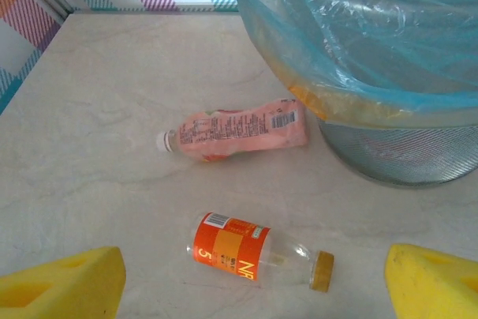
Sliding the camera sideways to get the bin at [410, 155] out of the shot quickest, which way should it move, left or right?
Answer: Left.
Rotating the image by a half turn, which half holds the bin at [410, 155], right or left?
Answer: Left.
